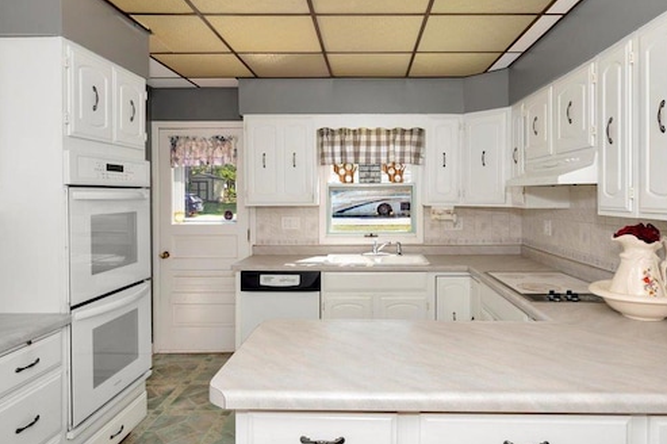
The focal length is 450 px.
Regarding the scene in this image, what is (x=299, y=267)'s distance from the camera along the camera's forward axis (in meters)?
3.49

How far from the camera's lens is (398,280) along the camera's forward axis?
3.45 metres

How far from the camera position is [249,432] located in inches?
50.9

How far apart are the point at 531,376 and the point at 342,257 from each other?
2.65m

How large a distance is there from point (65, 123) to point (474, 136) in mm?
2809

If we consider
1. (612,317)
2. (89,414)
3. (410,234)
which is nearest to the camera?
(612,317)

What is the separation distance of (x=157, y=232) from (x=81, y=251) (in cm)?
218

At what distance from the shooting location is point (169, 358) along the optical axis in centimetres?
426

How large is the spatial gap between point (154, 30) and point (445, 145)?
230 centimetres

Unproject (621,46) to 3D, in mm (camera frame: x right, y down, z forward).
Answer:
(1202, -730, 1766)

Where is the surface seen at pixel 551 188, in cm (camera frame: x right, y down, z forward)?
(155, -24, 309)

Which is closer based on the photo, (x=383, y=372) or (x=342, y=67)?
(x=383, y=372)

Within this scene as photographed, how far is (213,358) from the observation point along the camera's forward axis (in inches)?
168

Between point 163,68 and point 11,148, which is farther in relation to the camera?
point 163,68

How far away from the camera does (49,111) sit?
2055 mm

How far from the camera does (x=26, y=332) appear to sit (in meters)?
1.91

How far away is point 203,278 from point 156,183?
98 centimetres

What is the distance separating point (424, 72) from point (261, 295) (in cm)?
216

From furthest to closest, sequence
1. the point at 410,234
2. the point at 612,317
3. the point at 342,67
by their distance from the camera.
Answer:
the point at 410,234 > the point at 342,67 > the point at 612,317

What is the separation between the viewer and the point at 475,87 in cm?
357

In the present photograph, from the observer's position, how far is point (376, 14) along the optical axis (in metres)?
2.37

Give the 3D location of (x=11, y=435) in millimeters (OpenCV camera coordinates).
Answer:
(-1246, 824, 1883)
